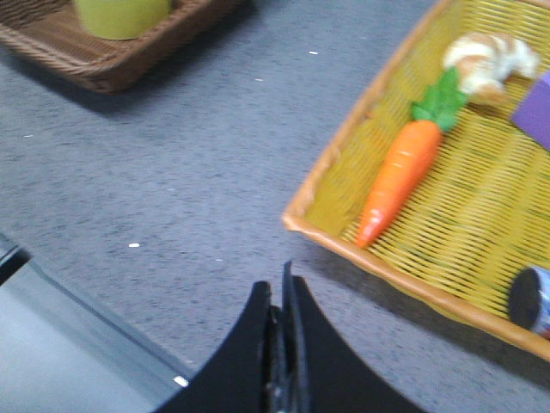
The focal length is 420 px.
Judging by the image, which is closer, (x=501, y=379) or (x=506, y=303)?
(x=501, y=379)

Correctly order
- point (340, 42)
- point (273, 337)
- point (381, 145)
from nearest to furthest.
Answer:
point (273, 337) < point (381, 145) < point (340, 42)

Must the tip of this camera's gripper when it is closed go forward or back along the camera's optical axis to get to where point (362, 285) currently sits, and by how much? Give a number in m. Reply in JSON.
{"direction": "forward", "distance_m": 0.219}

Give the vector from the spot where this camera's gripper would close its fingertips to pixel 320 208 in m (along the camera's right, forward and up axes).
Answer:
(0.034, 0.202, 0.023)

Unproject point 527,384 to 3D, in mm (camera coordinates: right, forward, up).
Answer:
(176, 294, -129)

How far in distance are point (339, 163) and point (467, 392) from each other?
0.18 metres

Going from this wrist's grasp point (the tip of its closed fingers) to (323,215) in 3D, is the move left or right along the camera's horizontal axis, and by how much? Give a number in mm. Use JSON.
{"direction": "right", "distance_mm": 36}

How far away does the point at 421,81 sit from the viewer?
43.6 centimetres

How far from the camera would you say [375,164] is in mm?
375

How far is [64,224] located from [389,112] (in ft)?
1.01

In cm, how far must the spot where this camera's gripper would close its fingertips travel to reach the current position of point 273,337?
2.4

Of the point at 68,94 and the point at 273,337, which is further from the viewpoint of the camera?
the point at 68,94

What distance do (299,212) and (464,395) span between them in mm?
166

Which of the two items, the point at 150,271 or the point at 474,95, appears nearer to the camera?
the point at 150,271

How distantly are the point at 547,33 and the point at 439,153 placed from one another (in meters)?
0.19

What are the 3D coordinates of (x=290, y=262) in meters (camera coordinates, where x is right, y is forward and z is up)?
(0.014, 0.334, -0.052)

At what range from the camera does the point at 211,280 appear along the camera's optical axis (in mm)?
337

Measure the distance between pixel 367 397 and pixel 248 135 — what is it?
1.267 ft

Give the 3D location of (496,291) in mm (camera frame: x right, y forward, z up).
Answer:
(173, 330, -73)

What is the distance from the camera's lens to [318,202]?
0.32m

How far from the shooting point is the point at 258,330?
3.37 inches

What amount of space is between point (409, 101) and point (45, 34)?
0.43m

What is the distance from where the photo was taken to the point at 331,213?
1.089 feet

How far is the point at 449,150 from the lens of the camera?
42.1 cm

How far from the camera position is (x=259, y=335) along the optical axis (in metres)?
0.08

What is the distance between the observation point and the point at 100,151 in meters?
0.42

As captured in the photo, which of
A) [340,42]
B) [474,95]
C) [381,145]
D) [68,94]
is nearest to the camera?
[381,145]
